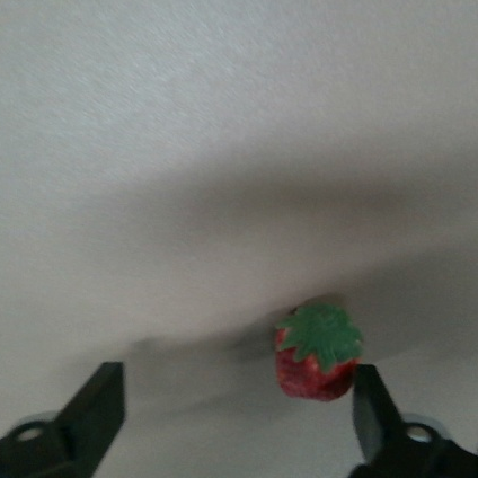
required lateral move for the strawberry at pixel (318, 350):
right
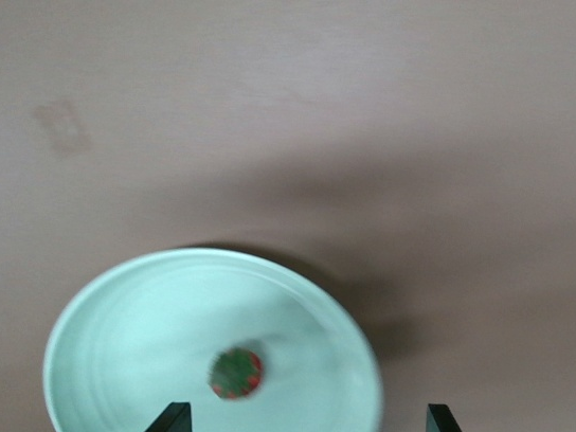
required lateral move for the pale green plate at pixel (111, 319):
left
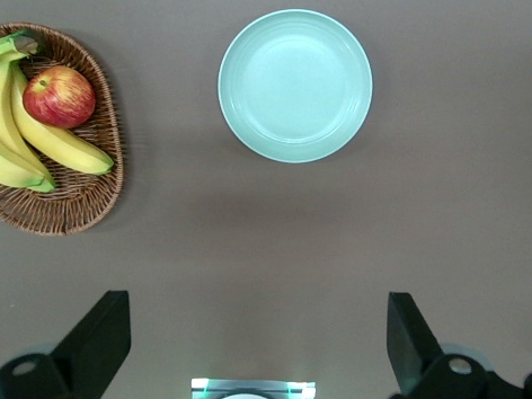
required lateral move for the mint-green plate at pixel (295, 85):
right
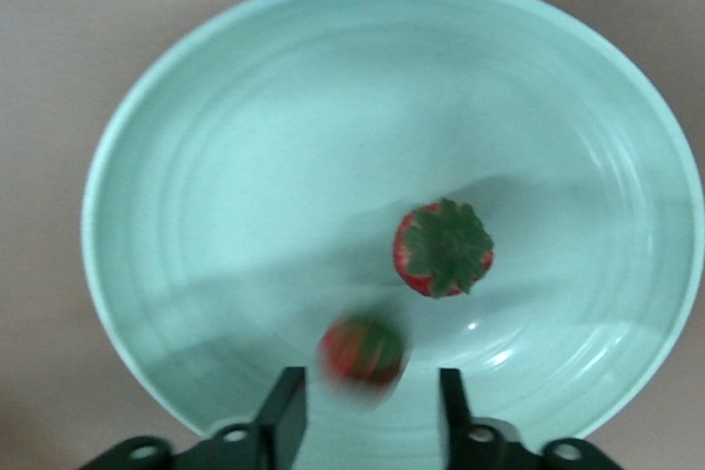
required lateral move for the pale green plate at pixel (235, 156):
left
